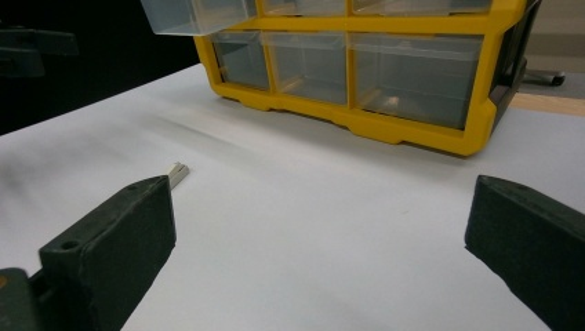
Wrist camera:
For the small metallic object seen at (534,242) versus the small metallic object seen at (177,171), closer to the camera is the small metallic object seen at (534,242).
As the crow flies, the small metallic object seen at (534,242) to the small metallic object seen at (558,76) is 2.154 metres.
